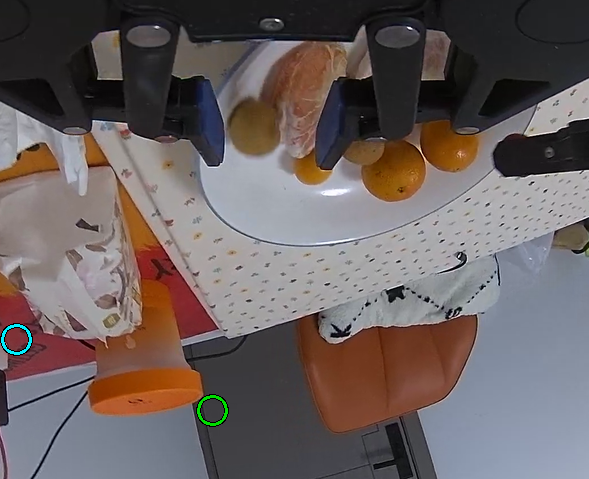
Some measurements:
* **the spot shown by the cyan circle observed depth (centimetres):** 39
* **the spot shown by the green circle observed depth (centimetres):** 164
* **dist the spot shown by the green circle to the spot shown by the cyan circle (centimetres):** 139
